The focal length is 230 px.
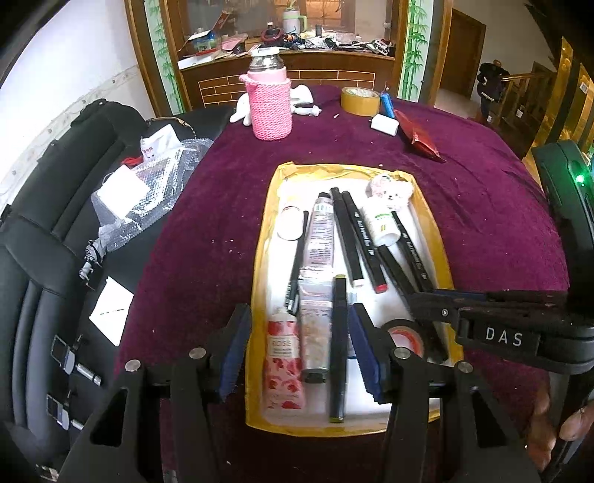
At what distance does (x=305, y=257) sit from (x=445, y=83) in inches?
196.58

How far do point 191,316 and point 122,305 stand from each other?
580 mm

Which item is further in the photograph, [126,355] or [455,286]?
[455,286]

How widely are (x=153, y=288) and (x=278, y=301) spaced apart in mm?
157

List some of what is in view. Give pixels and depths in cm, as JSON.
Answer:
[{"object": "rose tube", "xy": [282, 357], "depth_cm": 17.8}, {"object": "red packet", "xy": [418, 136], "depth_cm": 35.9}, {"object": "pink knitted sleeve", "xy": [271, 104], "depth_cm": 33.0}, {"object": "white eraser", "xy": [384, 123], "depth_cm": 40.4}, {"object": "yellow tape roll", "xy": [360, 100], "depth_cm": 44.1}, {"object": "yellow-rimmed tray", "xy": [260, 260], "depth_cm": 20.2}]

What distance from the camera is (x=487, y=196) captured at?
1.047ft

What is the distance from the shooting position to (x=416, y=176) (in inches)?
13.28

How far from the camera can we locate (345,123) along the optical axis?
0.440 m

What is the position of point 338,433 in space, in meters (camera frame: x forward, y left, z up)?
(0.120, -0.028, -0.128)

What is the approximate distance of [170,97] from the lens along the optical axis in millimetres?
1084

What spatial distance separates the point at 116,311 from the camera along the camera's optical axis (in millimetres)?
549

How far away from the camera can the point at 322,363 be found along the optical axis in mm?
176

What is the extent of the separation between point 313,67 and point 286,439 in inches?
50.46

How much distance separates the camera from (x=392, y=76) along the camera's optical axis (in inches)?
34.18

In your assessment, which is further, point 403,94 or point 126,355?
point 403,94

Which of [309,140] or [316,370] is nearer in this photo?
[316,370]

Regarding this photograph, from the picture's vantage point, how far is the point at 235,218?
292mm

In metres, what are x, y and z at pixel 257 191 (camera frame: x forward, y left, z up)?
(0.319, 0.059, 0.087)
